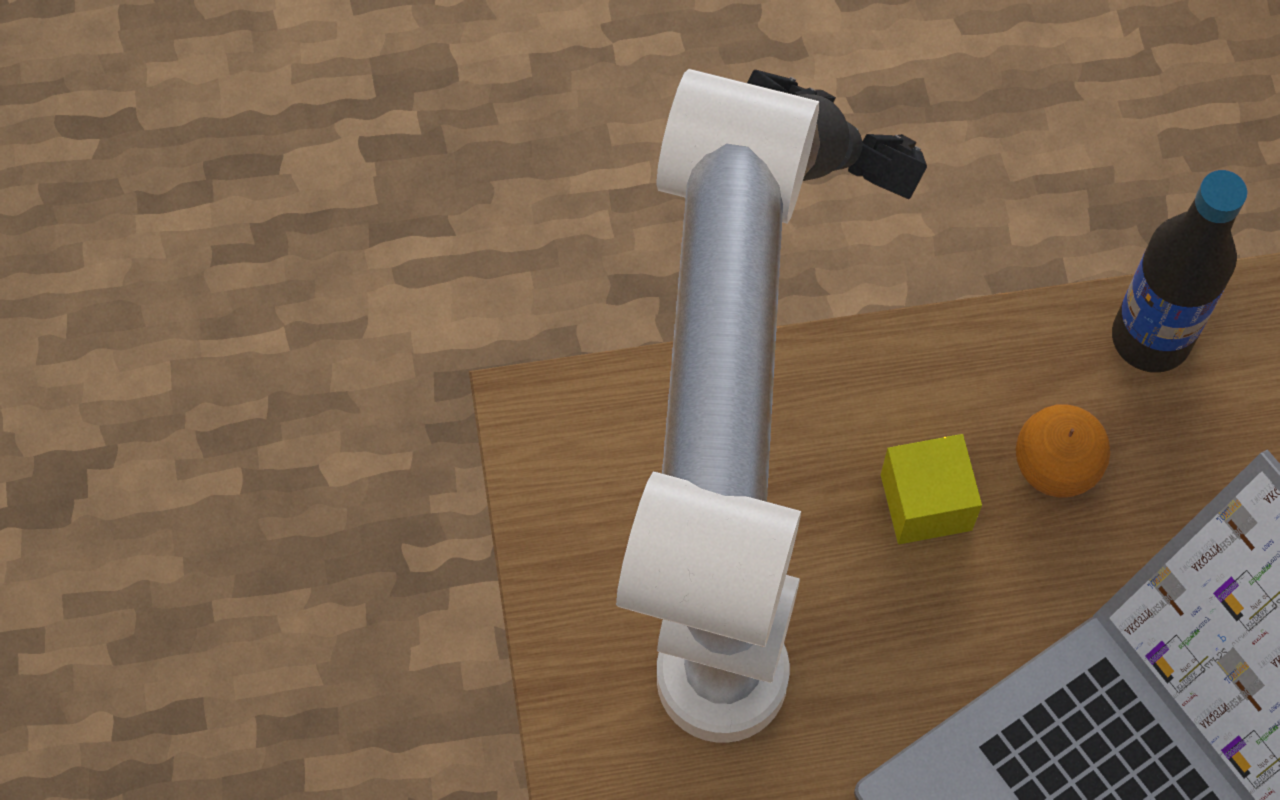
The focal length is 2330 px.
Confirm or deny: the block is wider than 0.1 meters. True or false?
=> False
